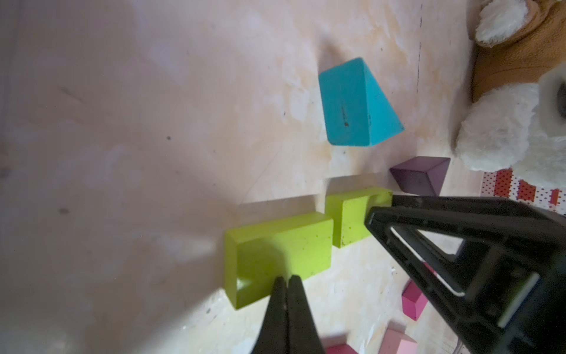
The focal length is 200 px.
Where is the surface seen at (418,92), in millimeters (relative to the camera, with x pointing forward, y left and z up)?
(192, -128, 75)

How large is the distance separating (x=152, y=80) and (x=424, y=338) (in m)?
0.436

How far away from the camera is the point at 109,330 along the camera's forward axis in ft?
0.237

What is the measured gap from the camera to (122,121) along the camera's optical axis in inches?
2.65

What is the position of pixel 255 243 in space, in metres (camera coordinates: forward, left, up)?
(0.087, 0.013, -0.028)

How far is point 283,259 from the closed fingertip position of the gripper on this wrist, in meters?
0.013

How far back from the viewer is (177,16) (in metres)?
0.073

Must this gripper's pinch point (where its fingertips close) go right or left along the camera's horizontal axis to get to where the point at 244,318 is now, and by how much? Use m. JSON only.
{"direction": "left", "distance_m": 0.022}

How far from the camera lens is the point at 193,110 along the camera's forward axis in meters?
0.080

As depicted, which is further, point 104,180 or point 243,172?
point 243,172

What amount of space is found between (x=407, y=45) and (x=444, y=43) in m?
0.087

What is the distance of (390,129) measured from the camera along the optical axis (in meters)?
0.114

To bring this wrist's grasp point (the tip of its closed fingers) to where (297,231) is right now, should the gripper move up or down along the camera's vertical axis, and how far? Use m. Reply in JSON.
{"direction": "up", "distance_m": 0.024}

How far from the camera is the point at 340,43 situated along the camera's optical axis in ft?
0.405

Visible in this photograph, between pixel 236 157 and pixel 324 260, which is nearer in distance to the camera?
pixel 236 157

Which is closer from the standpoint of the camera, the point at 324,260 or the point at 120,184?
the point at 120,184

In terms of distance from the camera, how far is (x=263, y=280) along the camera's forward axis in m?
0.091

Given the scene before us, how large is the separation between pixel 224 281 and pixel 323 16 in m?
0.142

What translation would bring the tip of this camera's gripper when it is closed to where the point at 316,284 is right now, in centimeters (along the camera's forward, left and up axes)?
(4.1, -2.1, -1.9)

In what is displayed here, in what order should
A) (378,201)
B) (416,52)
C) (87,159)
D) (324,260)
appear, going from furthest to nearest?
(416,52)
(378,201)
(324,260)
(87,159)

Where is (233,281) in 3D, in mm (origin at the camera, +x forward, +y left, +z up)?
(87, 23, -43)

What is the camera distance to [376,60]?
0.481 feet

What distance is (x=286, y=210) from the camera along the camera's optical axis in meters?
0.113

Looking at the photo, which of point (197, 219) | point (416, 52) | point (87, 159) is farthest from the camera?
point (416, 52)

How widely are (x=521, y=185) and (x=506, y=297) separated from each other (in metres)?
0.488

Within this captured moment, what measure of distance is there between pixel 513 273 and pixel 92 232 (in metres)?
0.167

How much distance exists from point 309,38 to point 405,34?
11.2cm
